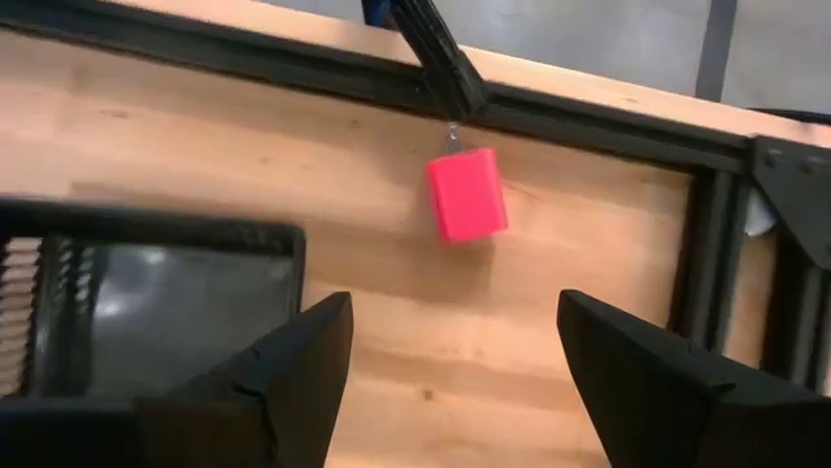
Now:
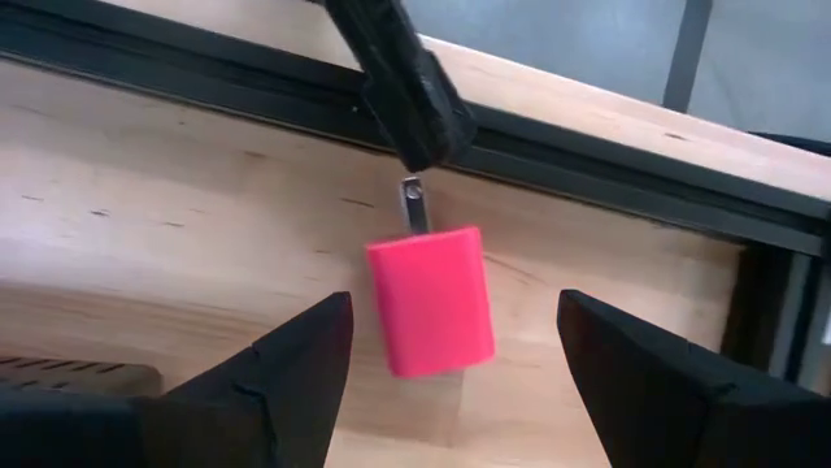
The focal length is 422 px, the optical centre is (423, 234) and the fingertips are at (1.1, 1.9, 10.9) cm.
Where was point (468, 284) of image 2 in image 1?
[488, 182]
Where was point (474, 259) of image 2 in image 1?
[492, 167]
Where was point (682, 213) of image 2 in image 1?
[638, 147]
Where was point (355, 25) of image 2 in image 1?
[416, 37]
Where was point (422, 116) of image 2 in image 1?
[457, 85]
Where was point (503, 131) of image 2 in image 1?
[509, 97]
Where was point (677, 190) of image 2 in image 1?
[633, 131]
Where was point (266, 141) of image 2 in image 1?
[363, 114]
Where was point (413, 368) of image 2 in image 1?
[454, 235]
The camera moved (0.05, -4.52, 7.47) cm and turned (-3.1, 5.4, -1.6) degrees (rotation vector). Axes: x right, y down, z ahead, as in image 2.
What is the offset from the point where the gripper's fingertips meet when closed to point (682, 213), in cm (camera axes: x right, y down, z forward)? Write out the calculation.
Same point in image 1: (638, 147)
Lens distortion: small
With the camera's turn undone = (638, 147) rotated by (3.1, -5.4, 1.6) degrees = (595, 132)
Parallax in x = 595 - 682 = -87 px
Pixels from centre = 595 - 423 = 172 px
Depth = (focal length × move right - pixels from centre × move ahead) / parallax = (422 × 0.05 - 172 × 7.47) / (-87) = (21.1 - 1284.84) / (-87) = -1263.74 / (-87) = 14.5 cm
Right of the camera = (x - centre x) × depth / focal length = (682 - 423) × 14.5 / 422 = 8.9 cm
Down from the camera = (y - centre y) × depth / focal length = (213 - 234) × 14.5 / 422 = -0.7 cm
From the fingertips = (right, down, depth) - fingertips = (8.9, -0.7, 14.5) - (1.1, 1.9, 10.9) = (7.8, -2.6, 3.6) cm
If I closed now, would that point be between the fingertips? no
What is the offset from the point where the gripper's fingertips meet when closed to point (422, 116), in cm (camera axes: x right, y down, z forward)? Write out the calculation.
Same point in image 1: (457, 85)
Lens distortion: small
With the camera's turn undone = (457, 85) rotated by (3.1, -5.4, 1.6) degrees = (422, 60)
Parallax in y = 60 - 116 = -56 px
Pixels from centre = 60 - 234 = -174 px
Depth = (focal length × move down - pixels from centre × move ahead) / parallax = (422 × (-4.52) - (-174) × 7.47) / (-56) = (-1907.44 - (-1299.78)) / (-56) = -607.66 / (-56) = 10.9 cm
Right of the camera = (x - centre x) × depth / focal length = (422 - 423) × 10.9 / 422 = 0.0 cm
Down from the camera = (y - centre y) × depth / focal length = (116 - 234) × 10.9 / 422 = -3.0 cm
From the fingertips = (right, down, depth) - fingertips = (0.0, -3.0, 10.9) - (1.1, 1.9, 10.9) = (-1.1, -4.9, 0.0) cm
If I closed now, would that point be between the fingertips? no
